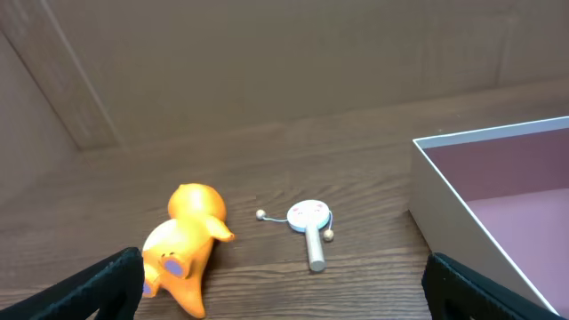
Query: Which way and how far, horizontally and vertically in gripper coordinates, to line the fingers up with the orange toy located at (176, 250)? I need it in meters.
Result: Left by 0.092 meters and down by 0.102 meters.
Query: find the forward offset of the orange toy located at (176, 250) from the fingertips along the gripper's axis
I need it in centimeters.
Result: 11.3 centimeters.
